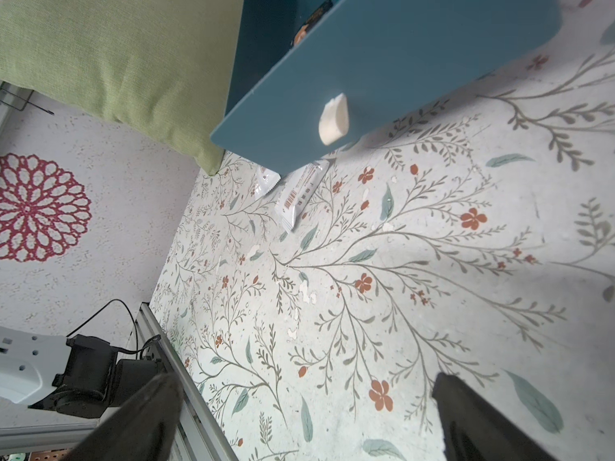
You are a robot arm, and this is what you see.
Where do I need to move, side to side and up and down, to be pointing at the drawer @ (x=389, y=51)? right 36 mm and up 103 mm
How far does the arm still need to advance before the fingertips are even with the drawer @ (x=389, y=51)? 82 mm
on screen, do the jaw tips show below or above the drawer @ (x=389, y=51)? below
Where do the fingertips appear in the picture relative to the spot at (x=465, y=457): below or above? above
